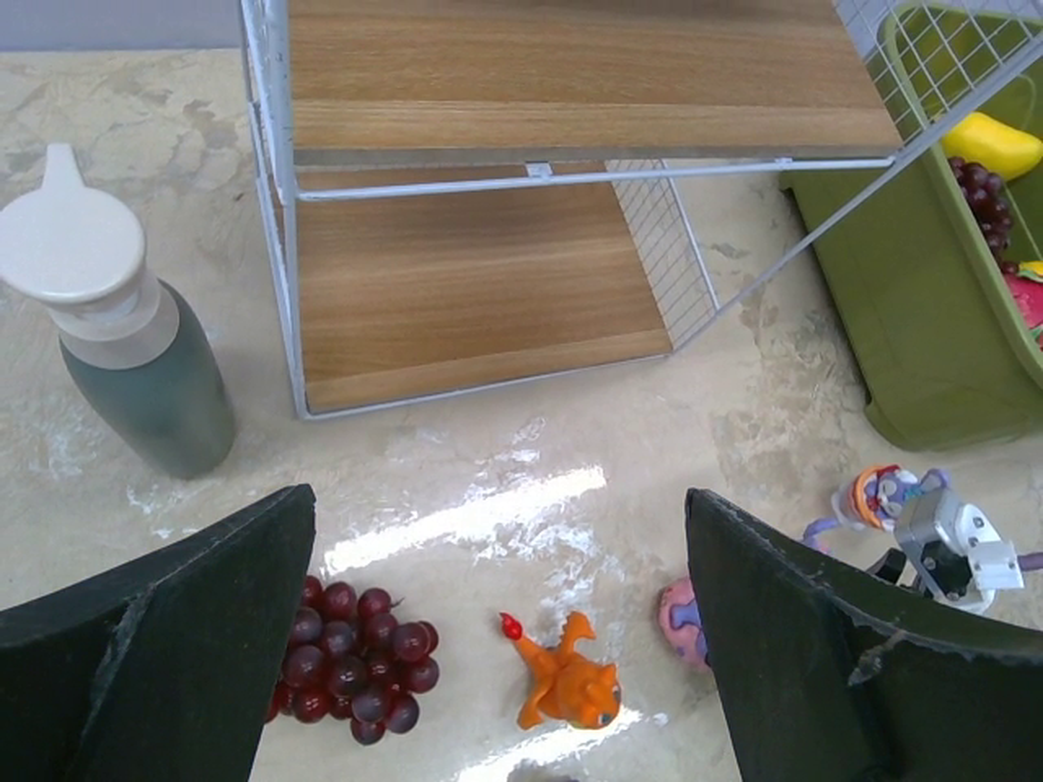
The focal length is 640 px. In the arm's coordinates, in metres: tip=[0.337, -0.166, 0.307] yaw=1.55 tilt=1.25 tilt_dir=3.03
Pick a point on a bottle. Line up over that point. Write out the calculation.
Bottle: pixel (132, 338)
Where the gripper would land: (392, 599)
Offset right in the image ~ -0.127 m
Offset up in the image ~ 0.090 m
Image right, in the arm's axes = (cos(yaw), sin(yaw)) = (cos(1.55), sin(1.55)) = (0.021, 1.000)
Image up, in the arm's axes = (-sin(yaw), cos(yaw)) = (-1.000, 0.021)
Move = offset right * image right + offset up * image up = -0.127 * (0.021, 1.000) + 0.090 * (-1.000, 0.021) = (-0.093, -0.125) m
Goal = tip + move = (0.337, -0.166) + (-0.093, -0.125) = (0.244, -0.291) m
Length of the move = sqrt((-0.093)**2 + (-0.125)**2) = 0.156 m
Already lined up (within 0.02 m)? 0.156 >= 0.02, so no
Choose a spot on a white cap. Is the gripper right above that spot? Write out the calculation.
White cap: pixel (70, 237)
Where the gripper would land: (392, 599)
Offset right in the image ~ -0.138 m
Offset up in the image ~ 0.104 m
Image right, in the arm's axes = (cos(yaw), sin(yaw)) = (cos(1.55), sin(1.55)) = (0.021, 1.000)
Image up, in the arm's axes = (-sin(yaw), cos(yaw)) = (-1.000, 0.021)
Move = offset right * image right + offset up * image up = -0.138 * (0.021, 1.000) + 0.104 * (-1.000, 0.021) = (-0.107, -0.136) m
Goal = tip + move = (0.337, -0.166) + (-0.107, -0.136) = (0.230, -0.302) m
Length of the move = sqrt((-0.107)**2 + (-0.136)**2) = 0.173 m
Lined up (within 0.02 m)? 0.173 >= 0.02, so no
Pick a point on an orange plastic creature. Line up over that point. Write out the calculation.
Orange plastic creature: pixel (577, 691)
Where the gripper would land: (392, 599)
Offset right in the image ~ 0.109 m
Offset up in the image ~ -0.052 m
Image right, in the arm's axes = (cos(yaw), sin(yaw)) = (cos(1.55), sin(1.55)) = (0.021, 1.000)
Image up, in the arm's axes = (-sin(yaw), cos(yaw)) = (-1.000, 0.021)
Move = offset right * image right + offset up * image up = 0.109 * (0.021, 1.000) + (-0.052) * (-1.000, 0.021) = (0.054, 0.108) m
Goal = tip + move = (0.337, -0.166) + (0.054, 0.108) = (0.391, -0.058) m
Length of the move = sqrt(0.054**2 + 0.108**2) = 0.121 m
Already lined up (within 0.02 m)? 0.121 >= 0.02, so no
